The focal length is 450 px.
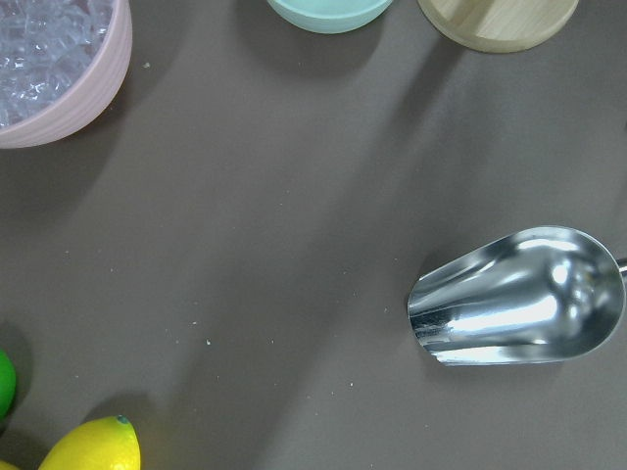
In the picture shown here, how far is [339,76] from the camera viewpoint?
1.305 ft

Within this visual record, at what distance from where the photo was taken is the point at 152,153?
0.389m

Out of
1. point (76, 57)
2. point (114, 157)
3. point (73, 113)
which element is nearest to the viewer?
point (73, 113)

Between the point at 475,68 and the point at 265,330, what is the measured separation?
289mm

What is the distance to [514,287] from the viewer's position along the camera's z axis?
0.347 m

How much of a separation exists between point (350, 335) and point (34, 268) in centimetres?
26.6

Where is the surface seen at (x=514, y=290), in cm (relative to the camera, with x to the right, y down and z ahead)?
(15.3, 4.4, 34.7)

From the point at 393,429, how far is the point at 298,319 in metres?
0.112

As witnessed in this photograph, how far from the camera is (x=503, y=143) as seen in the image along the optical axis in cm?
38.6

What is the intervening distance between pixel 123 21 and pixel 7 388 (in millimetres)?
286

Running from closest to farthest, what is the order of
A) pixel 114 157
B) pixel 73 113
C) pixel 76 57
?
1. pixel 73 113
2. pixel 76 57
3. pixel 114 157

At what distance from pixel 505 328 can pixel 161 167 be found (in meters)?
0.308

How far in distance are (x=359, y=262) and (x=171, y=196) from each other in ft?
0.548

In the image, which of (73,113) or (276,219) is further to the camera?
(276,219)

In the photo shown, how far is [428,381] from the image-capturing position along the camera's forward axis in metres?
0.356

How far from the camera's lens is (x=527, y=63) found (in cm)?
39.8

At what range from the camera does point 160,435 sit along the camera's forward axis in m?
0.353

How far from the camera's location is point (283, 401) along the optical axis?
35.6 cm

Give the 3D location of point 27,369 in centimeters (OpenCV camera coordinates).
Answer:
(-23.0, 10.9, 36.2)

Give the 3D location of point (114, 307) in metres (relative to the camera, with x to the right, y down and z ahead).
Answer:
(-0.163, 0.061, 0.369)

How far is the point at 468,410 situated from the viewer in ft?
1.156

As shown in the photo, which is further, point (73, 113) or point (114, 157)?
point (114, 157)

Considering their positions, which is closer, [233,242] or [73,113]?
[73,113]
